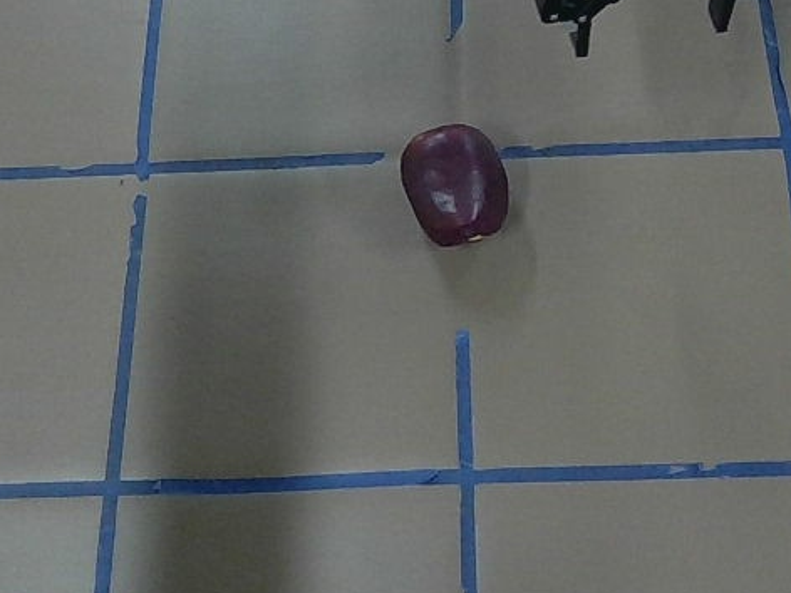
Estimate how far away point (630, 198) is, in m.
0.863
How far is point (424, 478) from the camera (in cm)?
78.8
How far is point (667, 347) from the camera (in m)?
0.815
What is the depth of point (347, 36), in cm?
93.6
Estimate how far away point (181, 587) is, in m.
0.768
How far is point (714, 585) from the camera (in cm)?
74.8
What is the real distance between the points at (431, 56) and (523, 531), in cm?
36.5
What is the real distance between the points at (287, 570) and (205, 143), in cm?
32.4
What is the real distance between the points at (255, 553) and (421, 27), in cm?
41.6
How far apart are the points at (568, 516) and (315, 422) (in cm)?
18.2
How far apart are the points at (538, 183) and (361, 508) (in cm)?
26.5
